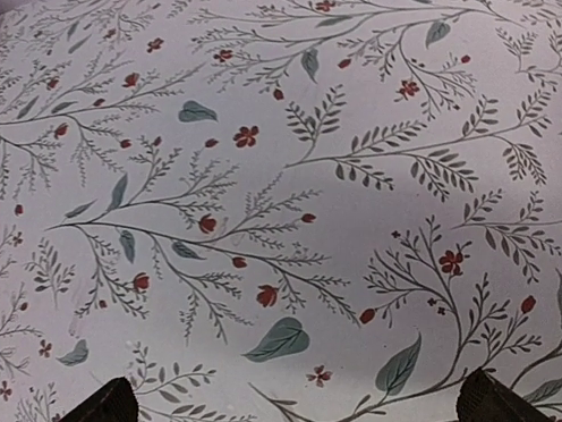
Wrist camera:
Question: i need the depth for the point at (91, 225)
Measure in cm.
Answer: 23.9 centimetres.

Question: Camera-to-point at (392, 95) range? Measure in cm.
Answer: 22.8 centimetres.

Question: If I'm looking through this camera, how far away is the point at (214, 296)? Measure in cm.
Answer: 20.3 centimetres.

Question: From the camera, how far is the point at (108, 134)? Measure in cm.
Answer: 26.8 centimetres.

